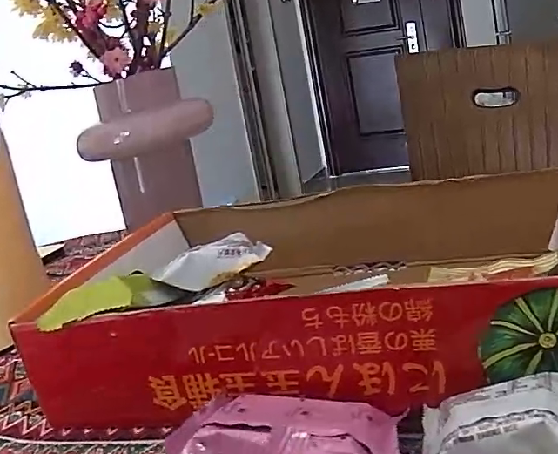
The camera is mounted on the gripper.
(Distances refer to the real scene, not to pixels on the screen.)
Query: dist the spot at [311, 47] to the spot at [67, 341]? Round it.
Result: around 476 cm
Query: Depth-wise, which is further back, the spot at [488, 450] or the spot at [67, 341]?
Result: the spot at [67, 341]
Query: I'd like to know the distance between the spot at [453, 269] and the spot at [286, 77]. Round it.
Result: around 409 cm
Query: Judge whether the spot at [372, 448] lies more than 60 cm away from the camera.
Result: nope
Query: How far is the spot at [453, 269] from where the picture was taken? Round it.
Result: around 44 cm
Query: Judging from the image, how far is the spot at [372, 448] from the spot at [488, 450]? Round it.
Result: around 4 cm
